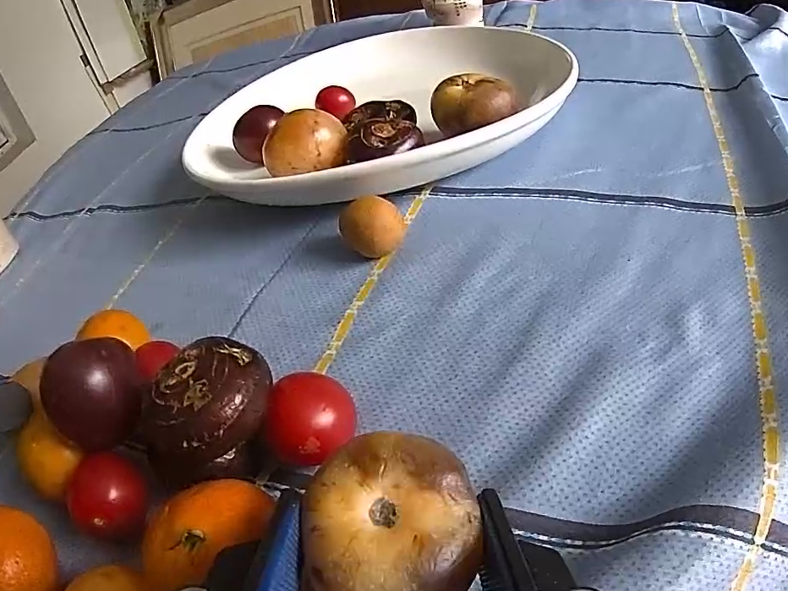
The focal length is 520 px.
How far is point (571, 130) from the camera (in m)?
0.27
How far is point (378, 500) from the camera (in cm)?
10.7
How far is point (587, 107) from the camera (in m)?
0.29
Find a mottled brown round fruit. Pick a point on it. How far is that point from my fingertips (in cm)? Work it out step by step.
Where the fingertips would meet: at (396, 516), depth ≈ 12.9 cm
Mottled brown round fruit: at (371, 224), depth ≈ 21.3 cm
Forward = object depth - fingertip depth = 21.3 - 12.9 = 8.4 cm
Right of the fingertips ≈ -1.0 cm
Down from the fingertips ≈ -9.9 cm
Total distance = √(forward² + right² + down²) = √(8.4² + (-1.0)² + (-9.9)²) = 13.0 cm
